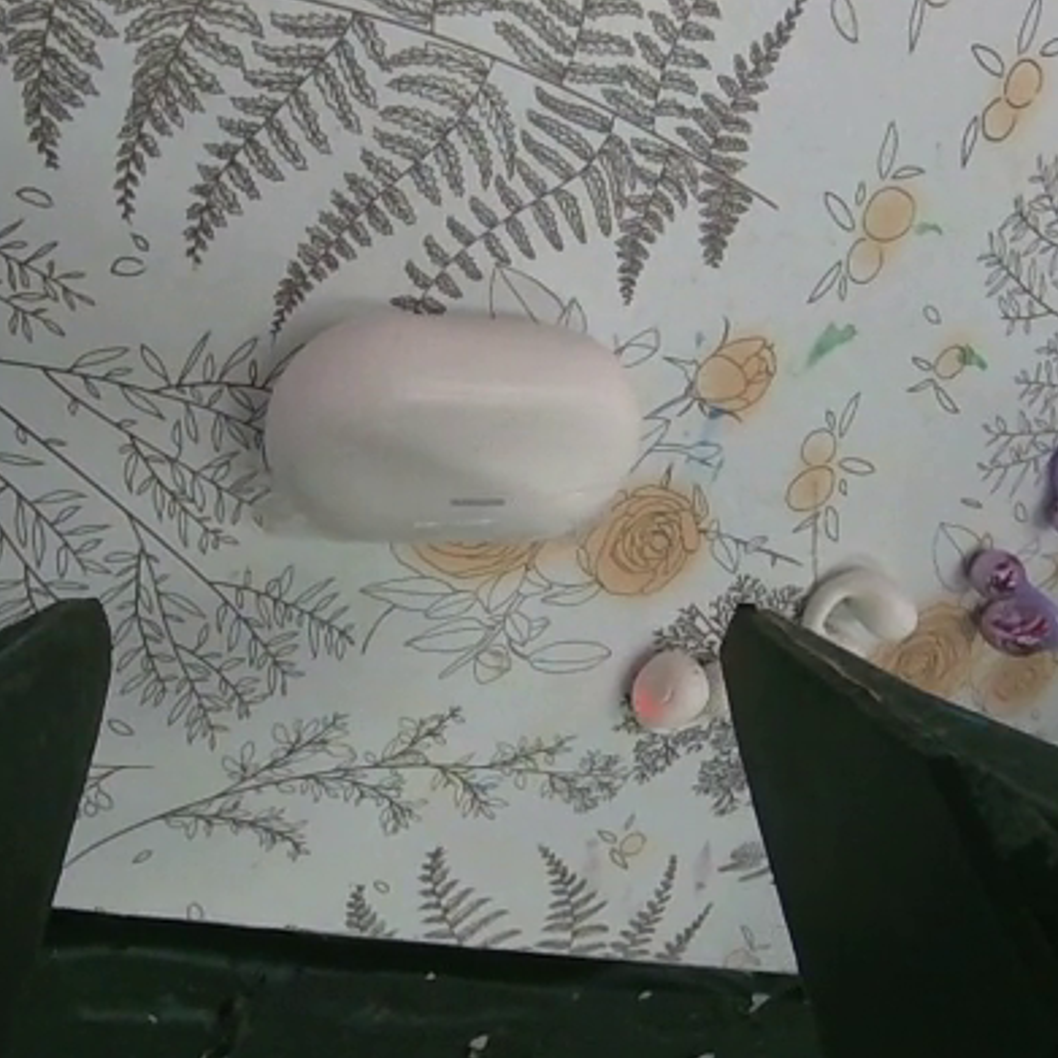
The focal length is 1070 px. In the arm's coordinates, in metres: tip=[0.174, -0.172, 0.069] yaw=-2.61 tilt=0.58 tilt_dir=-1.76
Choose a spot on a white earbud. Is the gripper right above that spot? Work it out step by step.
White earbud: at (859, 591)
Going straight down, the gripper lands at: (340, 533)
Error right in the picture ≈ 0.129 m
Error up in the picture ≈ -0.046 m
Picture right, in the arm's axes = (cos(yaw), sin(yaw)) = (cos(-2.61), sin(-2.61)) = (-0.862, -0.507)
Picture up, in the arm's axes = (-sin(yaw), cos(yaw)) = (0.507, -0.862)
Move = error right * picture right + error up * picture up = 0.129 * (-0.862, -0.507) + (-0.046) * (0.507, -0.862) = (-0.135, -0.026) m
New position = tip + move = (0.174, -0.172) + (-0.135, -0.026) = (0.039, -0.198) m
Length of the move = sqrt((-0.135)^2 + (-0.026)^2) = 0.137 m
Lined up (within 0.02 m)? 0.137 >= 0.02, so no
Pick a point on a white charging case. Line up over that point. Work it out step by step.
White charging case: at (412, 428)
Going straight down, the gripper lands at: (340, 533)
Error right in the picture ≈ 0.011 m
Error up in the picture ≈ 0.018 m
Picture right, in the arm's axes = (cos(yaw), sin(yaw)) = (cos(-2.61), sin(-2.61)) = (-0.862, -0.507)
Picture up, in the arm's axes = (-sin(yaw), cos(yaw)) = (0.507, -0.862)
Move = error right * picture right + error up * picture up = 0.011 * (-0.862, -0.507) + 0.018 * (0.507, -0.862) = (0.000, -0.021) m
New position = tip + move = (0.174, -0.172) + (0.000, -0.021) = (0.174, -0.193) m
Length of the move = sqrt(0.000^2 + (-0.021)^2) = 0.021 m
Lined up already (within 0.02 m)? 0.021 >= 0.02, so no
